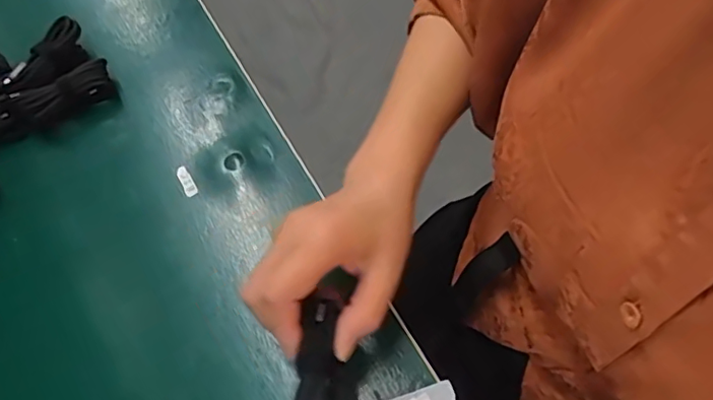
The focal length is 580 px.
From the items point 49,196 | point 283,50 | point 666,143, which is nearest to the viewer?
point 666,143

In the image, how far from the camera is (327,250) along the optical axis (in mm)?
324

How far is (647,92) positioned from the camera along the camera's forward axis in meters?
0.24

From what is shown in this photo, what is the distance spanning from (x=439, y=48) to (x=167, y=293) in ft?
0.88

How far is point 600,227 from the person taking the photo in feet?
0.86

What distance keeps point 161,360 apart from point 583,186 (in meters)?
0.30

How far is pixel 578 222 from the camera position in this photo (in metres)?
0.27

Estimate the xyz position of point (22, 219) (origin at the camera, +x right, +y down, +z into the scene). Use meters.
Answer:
(-0.260, 0.015, 0.455)

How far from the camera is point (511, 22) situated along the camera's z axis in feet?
1.20

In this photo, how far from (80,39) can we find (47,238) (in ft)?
0.60

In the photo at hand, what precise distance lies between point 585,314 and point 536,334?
95 mm

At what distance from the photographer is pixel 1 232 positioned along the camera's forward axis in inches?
17.73

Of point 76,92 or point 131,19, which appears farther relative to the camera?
point 131,19

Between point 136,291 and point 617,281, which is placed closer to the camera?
point 617,281

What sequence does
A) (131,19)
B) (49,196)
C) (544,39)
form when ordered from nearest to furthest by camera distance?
(544,39)
(49,196)
(131,19)

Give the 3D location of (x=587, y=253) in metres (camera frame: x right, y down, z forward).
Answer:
(0.108, 0.025, 0.272)

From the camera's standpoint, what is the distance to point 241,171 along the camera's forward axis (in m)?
0.46

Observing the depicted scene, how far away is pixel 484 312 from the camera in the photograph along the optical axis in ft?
1.44

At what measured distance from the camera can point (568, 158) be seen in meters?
0.28

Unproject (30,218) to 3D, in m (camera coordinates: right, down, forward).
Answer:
(-0.255, 0.015, 0.457)

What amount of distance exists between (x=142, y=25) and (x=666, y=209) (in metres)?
0.47

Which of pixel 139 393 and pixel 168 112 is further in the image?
pixel 168 112

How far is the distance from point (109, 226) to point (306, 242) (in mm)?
210
